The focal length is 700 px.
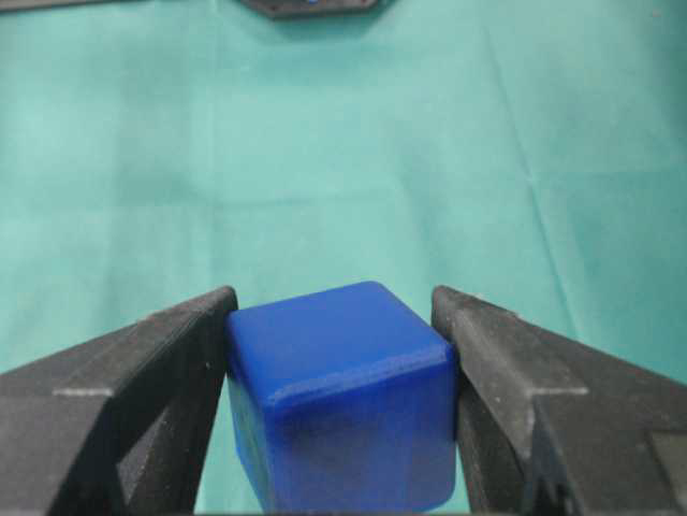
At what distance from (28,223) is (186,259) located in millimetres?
103

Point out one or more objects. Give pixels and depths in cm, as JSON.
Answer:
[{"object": "block", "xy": [338, 409], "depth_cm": 12.4}]

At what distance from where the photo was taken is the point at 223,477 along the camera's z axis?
1.220 feet

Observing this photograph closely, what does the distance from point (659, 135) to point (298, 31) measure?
0.847 ft

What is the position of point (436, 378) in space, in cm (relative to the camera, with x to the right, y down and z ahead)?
(1.8, 2.0, 12.7)

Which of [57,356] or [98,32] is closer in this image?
[57,356]

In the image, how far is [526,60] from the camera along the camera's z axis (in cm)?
49.5

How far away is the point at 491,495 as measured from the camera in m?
0.115

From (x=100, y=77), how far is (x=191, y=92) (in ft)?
0.212

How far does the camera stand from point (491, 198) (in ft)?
1.464

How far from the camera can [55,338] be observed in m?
0.401

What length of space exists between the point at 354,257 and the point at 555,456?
34.9cm

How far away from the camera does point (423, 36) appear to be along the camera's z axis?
19.65 inches

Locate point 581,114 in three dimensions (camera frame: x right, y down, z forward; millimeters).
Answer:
(166, -105, 477)

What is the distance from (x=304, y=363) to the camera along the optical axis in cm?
12.8

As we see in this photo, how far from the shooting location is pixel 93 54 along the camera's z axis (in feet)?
1.596

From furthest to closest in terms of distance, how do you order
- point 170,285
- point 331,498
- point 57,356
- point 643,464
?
1. point 170,285
2. point 331,498
3. point 57,356
4. point 643,464

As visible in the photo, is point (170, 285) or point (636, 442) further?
point (170, 285)
